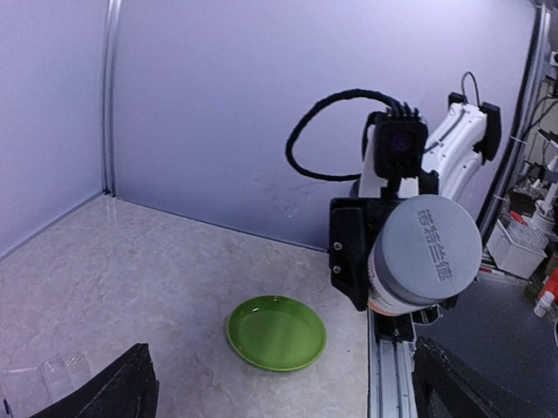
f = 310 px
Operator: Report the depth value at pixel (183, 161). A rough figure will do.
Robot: ~76cm.
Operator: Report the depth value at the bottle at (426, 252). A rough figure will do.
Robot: ~13cm.
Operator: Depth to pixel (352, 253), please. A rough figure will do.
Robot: ~21cm.
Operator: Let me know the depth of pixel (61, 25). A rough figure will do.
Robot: ~47cm.
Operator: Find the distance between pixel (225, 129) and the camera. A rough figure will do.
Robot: ~70cm.
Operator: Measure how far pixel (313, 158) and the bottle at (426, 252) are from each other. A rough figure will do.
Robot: ~58cm.
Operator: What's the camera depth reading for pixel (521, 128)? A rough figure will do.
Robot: ~53cm.
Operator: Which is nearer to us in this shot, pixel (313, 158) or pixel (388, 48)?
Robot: Pixel (388, 48).
